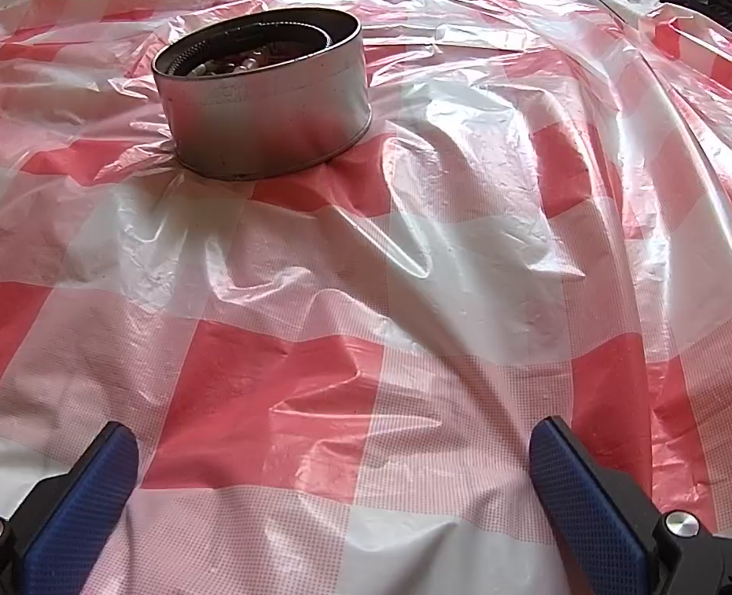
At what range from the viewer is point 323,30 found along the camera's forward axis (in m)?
0.218

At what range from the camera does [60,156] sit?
0.620 feet

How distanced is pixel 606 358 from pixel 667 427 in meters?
0.026

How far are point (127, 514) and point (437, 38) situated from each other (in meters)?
0.298

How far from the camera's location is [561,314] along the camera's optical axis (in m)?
0.133

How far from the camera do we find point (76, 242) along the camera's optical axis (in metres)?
0.152

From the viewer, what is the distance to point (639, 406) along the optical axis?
0.101m

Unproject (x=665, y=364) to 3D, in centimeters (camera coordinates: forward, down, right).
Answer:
(11.7, 1.9, 8.5)

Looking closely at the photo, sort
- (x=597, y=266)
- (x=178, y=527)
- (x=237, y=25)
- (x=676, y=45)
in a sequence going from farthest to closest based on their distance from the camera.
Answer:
(x=676, y=45) → (x=237, y=25) → (x=597, y=266) → (x=178, y=527)

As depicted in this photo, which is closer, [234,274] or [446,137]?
[234,274]

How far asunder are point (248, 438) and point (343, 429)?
0.023 m

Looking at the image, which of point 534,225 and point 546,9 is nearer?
point 534,225

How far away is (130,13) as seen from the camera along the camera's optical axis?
341mm

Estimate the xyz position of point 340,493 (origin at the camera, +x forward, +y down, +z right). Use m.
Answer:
(0.097, 0.041, -0.005)

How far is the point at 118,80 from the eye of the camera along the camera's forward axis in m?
0.234

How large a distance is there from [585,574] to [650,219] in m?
0.128

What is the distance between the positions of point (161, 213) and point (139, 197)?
1.4cm

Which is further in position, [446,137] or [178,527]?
[446,137]

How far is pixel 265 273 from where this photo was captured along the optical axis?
0.152m

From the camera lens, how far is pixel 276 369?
127 mm

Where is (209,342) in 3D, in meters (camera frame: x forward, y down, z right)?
(0.132, 0.013, -0.044)

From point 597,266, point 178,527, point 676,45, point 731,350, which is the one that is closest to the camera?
point 178,527

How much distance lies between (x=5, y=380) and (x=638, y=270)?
0.661 ft
